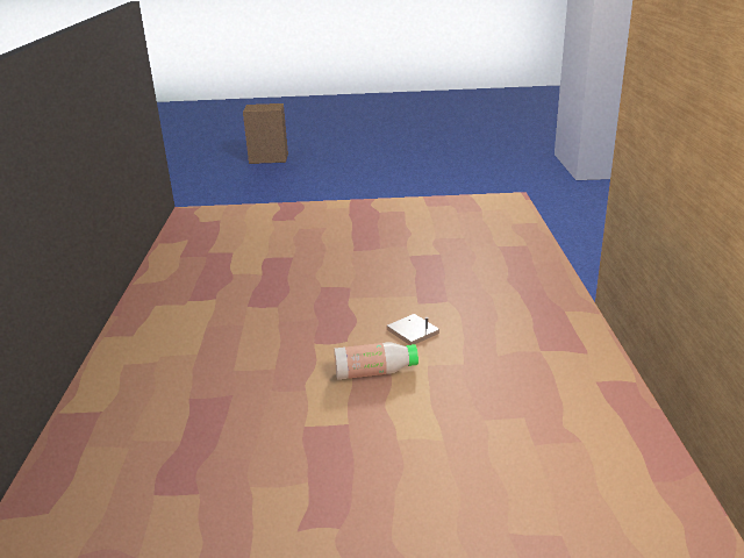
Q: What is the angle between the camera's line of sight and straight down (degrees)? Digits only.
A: 63
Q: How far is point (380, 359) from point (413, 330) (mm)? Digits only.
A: 130
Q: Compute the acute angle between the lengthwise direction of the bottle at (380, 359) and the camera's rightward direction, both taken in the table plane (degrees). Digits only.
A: 9
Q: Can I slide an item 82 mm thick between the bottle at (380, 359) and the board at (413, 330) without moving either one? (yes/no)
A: no
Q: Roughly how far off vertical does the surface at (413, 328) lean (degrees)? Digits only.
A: 90
